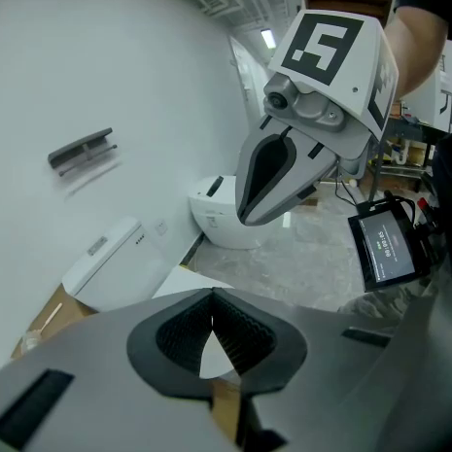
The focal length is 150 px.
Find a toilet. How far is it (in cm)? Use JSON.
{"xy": [211, 197], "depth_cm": 98.9}
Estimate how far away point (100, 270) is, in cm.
40.8
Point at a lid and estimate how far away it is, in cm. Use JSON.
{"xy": [117, 236], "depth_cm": 48.3}
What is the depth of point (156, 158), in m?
0.874
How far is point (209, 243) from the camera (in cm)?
134.9
